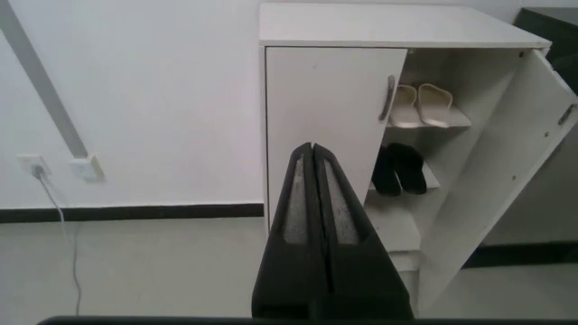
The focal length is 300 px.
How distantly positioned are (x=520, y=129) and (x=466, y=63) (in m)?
0.222

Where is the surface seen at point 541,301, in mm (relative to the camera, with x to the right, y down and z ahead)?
(793, 420, 909)

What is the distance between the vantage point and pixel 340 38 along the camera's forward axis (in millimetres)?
451

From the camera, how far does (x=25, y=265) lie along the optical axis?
92.6cm

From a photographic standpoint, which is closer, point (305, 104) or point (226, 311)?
point (305, 104)

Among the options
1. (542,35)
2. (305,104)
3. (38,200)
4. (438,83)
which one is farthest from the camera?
(38,200)

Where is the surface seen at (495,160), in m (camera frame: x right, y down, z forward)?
(0.421, -0.014, 0.590)

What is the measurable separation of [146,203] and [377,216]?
0.775 m

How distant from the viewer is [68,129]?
31.16 inches

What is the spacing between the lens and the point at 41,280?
0.899 metres

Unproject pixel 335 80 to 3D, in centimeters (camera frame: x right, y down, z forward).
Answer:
(8.0, -14.4, 48.8)

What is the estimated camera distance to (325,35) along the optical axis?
459 millimetres

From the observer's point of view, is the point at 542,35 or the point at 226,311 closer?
the point at 542,35

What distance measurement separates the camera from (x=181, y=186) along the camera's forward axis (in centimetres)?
96.8

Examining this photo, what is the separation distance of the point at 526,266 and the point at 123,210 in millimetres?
1382

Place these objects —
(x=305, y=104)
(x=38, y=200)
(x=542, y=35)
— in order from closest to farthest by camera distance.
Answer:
1. (x=305, y=104)
2. (x=542, y=35)
3. (x=38, y=200)

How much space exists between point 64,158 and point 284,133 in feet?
2.392

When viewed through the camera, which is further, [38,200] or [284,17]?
[38,200]

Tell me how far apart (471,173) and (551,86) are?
0.245 m

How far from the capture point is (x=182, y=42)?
681 mm

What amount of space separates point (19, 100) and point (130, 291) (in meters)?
0.600

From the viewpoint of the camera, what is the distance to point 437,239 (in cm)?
80.7

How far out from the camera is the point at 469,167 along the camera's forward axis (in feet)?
2.191
